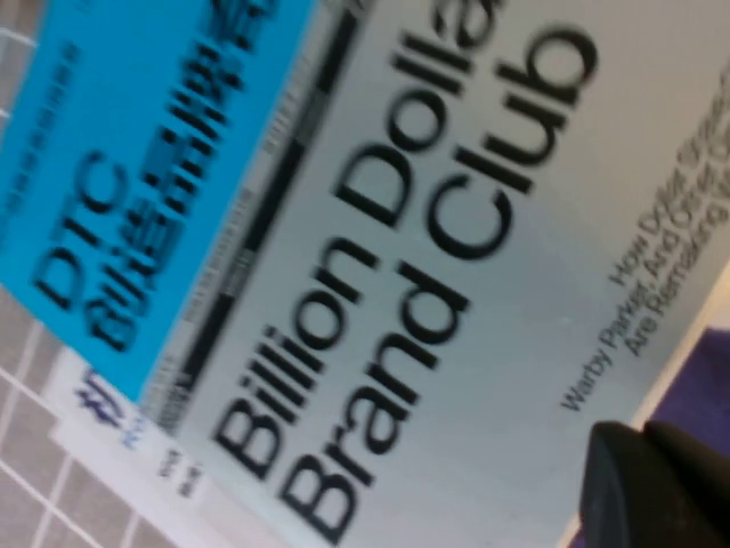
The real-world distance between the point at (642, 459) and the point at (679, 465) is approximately 5 millimetres.
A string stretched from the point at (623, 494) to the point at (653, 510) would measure 7 millimetres.
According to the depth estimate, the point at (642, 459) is 100 millimetres from the camera.
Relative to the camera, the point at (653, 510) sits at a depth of 87 millimetres.
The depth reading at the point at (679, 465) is 99 millimetres.
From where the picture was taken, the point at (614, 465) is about 101 millimetres away.
